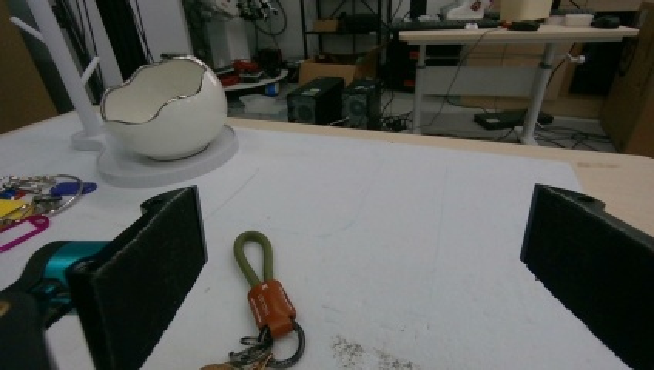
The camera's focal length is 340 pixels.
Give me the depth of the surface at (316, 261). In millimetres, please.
256 mm
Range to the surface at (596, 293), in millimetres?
72 mm
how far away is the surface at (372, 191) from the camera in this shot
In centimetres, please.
33.5 cm
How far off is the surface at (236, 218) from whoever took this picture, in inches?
12.2 in
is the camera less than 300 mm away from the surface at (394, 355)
yes
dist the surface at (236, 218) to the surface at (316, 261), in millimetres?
96 mm
